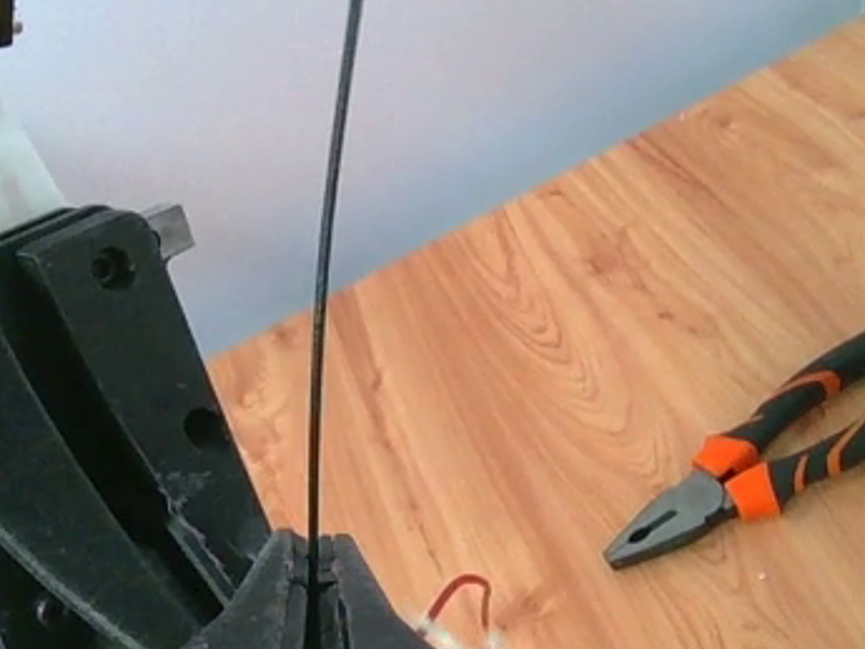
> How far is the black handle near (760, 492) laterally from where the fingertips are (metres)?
0.221 m to the right
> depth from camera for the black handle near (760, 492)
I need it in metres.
0.475 m
